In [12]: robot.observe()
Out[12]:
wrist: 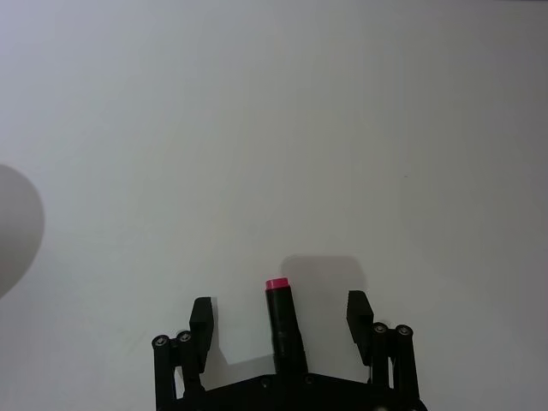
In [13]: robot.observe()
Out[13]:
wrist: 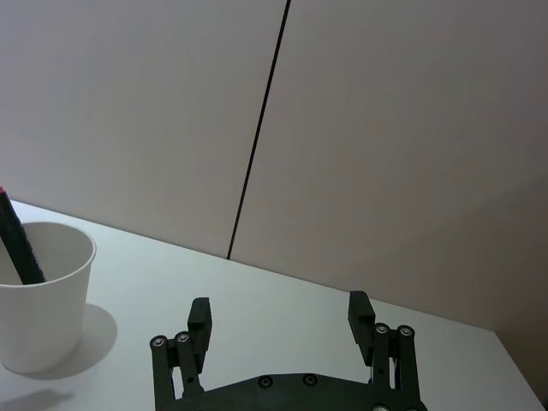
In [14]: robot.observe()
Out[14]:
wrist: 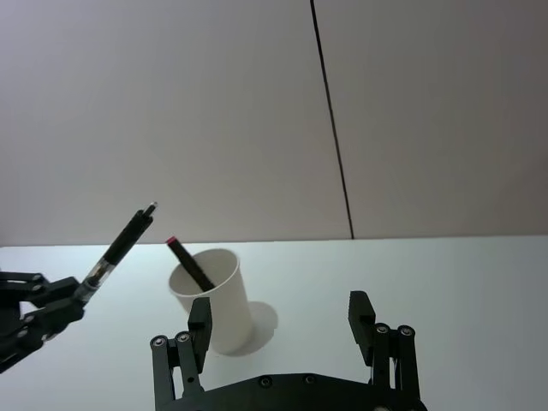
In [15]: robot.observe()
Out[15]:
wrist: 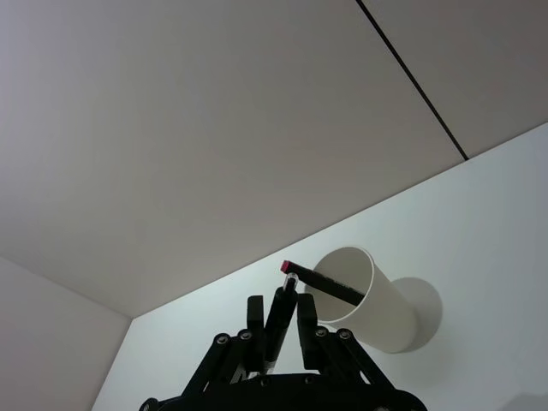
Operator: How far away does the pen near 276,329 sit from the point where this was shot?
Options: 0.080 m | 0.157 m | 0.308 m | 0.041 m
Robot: 0.157 m
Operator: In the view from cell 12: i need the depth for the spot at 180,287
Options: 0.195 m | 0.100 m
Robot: 0.195 m
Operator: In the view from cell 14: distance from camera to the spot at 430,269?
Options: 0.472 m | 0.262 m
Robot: 0.472 m
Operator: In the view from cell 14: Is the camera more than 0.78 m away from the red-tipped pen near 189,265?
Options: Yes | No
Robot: No
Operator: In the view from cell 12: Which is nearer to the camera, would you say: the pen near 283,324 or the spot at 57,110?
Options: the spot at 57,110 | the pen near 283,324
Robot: the pen near 283,324
